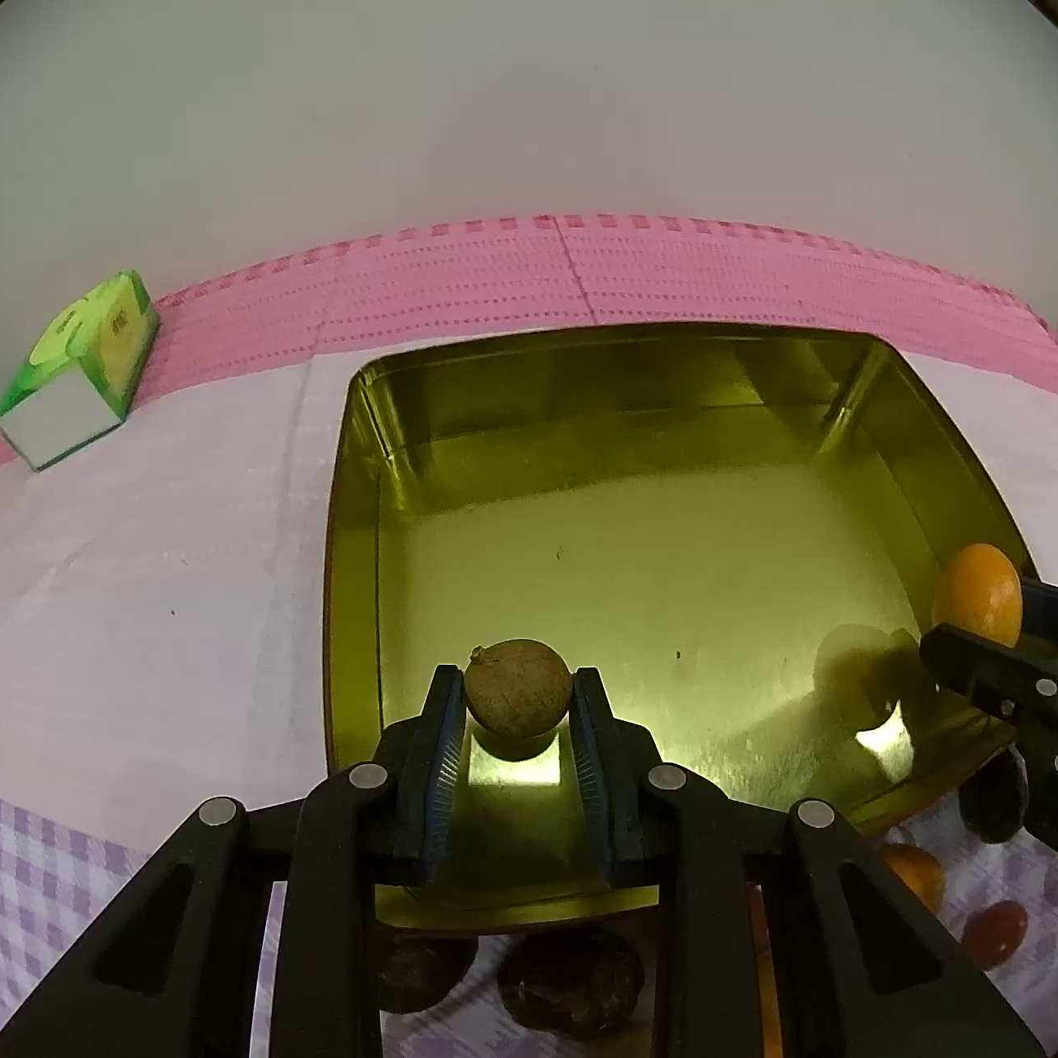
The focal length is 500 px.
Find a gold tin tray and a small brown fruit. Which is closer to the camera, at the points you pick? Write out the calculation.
Gold tin tray: pixel (726, 516), depth ≈ 18.3 cm
Small brown fruit: pixel (513, 681), depth ≈ 11.0 cm
Comparison: 11.0 < 18.3
Answer: small brown fruit
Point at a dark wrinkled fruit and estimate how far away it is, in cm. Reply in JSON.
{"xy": [414, 971], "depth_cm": 9.5}
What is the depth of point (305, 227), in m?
0.310
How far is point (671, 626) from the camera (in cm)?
16.3
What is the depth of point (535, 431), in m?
0.209
